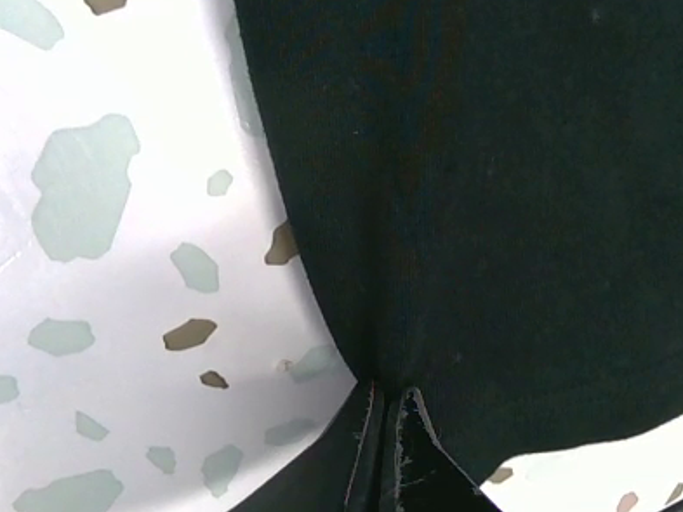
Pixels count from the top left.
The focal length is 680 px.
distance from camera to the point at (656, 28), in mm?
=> 139 mm
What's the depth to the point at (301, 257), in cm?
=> 13.7 cm
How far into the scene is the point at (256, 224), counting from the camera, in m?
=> 0.133 m
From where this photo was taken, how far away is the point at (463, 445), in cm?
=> 16.9 cm
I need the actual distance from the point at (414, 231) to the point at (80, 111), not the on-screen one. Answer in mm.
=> 65 mm
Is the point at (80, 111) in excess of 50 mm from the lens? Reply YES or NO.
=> YES
